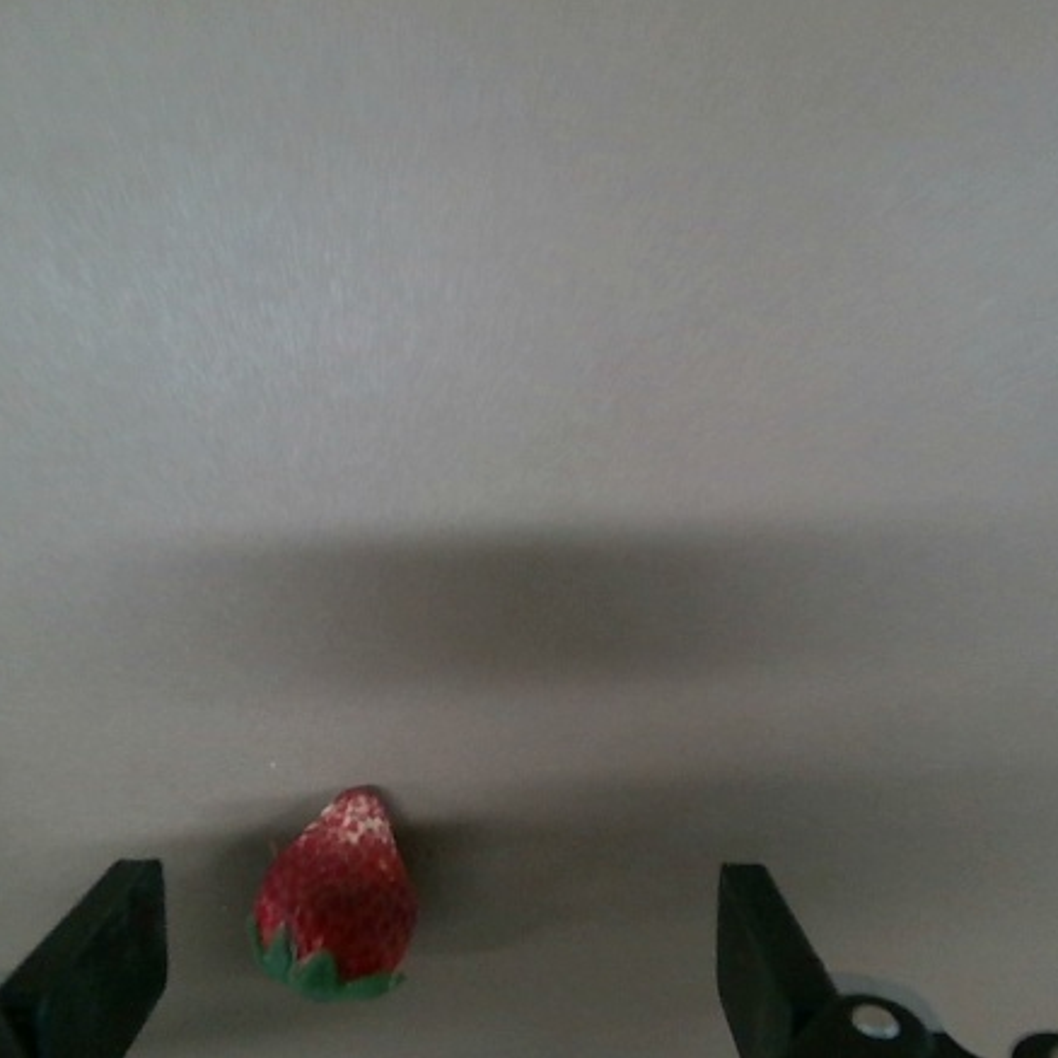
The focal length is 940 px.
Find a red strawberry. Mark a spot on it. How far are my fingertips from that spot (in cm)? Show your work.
Where the fingertips would meet: at (444, 883), depth ~ 16.4 cm
Red strawberry: at (332, 919), depth ~ 16.9 cm
Ahead = object depth - fingertip depth = 16.9 - 16.4 = 0.5 cm
Right of the fingertips ~ -2.1 cm
Down from the fingertips ~ 0.8 cm
Total distance = sqrt(ahead**2 + right**2 + down**2) = sqrt(0.5**2 + (-2.1)**2 + 0.8**2) = 2.3 cm
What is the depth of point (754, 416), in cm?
19.1
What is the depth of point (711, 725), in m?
0.20
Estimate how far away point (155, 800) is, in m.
0.18
